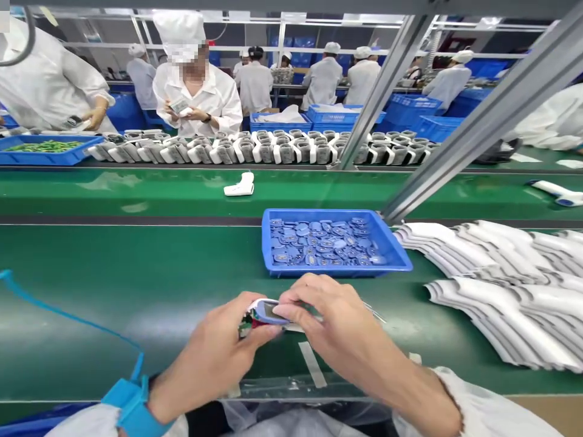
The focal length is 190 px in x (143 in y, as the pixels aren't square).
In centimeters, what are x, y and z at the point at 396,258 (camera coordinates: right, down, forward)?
(18.5, 9.5, 38.4)

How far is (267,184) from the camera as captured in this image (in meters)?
0.846

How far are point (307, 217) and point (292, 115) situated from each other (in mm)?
1790

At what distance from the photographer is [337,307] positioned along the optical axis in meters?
0.186

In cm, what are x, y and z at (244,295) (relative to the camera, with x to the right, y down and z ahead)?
(-5.8, 12.6, 22.9)

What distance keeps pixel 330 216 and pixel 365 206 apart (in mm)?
568

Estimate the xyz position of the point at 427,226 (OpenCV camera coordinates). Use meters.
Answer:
(0.277, 0.022, 0.450)

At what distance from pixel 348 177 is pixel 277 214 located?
51.0 centimetres

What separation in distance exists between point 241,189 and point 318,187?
1.531ft

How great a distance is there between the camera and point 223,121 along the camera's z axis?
3.205 feet

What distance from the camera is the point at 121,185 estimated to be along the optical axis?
3.617 ft

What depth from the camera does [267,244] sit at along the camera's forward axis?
0.344 m

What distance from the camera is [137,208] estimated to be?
4.001ft

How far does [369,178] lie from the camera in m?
0.875

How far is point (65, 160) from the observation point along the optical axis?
21.08 inches

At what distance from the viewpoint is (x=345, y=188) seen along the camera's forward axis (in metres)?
0.866
